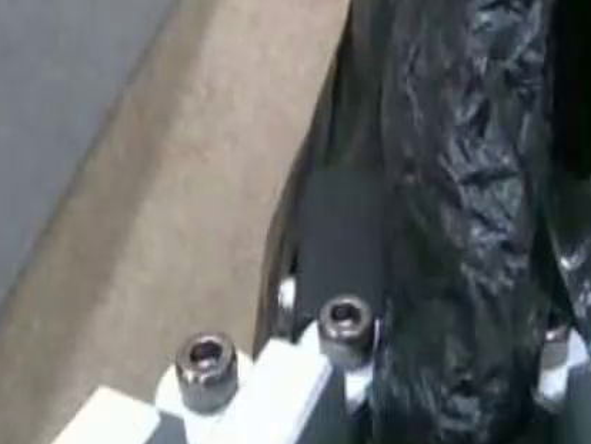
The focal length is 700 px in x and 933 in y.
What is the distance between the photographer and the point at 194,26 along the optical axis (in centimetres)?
62.2

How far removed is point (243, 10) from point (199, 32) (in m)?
0.042

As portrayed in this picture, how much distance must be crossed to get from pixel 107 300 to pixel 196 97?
0.144 metres

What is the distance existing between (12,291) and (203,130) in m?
0.173

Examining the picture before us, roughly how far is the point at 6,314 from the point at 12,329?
0.44 inches

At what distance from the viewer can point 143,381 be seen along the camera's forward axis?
51.5 centimetres

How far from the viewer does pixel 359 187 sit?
0.379 ft

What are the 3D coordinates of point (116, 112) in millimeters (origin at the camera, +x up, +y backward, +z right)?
(71, -602, -151)

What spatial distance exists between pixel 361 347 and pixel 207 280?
1.442 ft

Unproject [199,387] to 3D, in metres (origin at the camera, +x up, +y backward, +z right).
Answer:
(-0.016, -0.097, -0.013)

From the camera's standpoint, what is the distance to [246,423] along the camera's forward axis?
8.7cm

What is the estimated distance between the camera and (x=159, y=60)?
61.4cm

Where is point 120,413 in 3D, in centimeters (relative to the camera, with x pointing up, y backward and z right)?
(-1.8, -9.2, -2.2)

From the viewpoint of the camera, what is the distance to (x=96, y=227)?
1.859 ft

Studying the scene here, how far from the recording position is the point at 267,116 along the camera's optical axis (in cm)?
57.4

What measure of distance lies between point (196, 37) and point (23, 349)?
0.773ft

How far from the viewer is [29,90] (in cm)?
49.6

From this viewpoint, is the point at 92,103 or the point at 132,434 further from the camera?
the point at 92,103

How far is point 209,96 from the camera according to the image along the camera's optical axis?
0.592m
